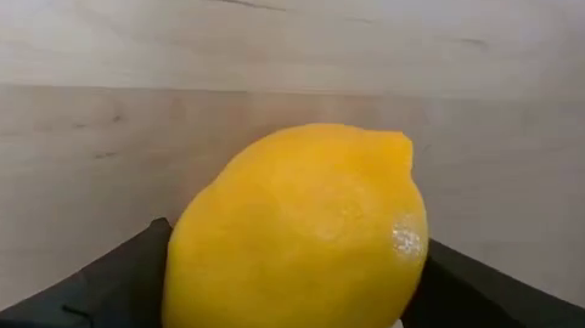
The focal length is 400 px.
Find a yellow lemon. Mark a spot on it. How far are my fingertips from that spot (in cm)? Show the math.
Where the fingertips would meet: at (287, 238), depth: about 10.9 cm
Yellow lemon: at (299, 243), depth: about 7.5 cm
Ahead = object depth - fingertip depth = 7.5 - 10.9 = -3.4 cm
Right of the fingertips: about -0.1 cm
Down from the fingertips: about -0.5 cm
Straight-line distance = sqrt(ahead^2 + right^2 + down^2) = sqrt((-3.4)^2 + (-0.1)^2 + (-0.5)^2) = 3.4 cm
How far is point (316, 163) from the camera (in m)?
0.079
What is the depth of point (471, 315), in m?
0.072
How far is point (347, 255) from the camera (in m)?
0.075
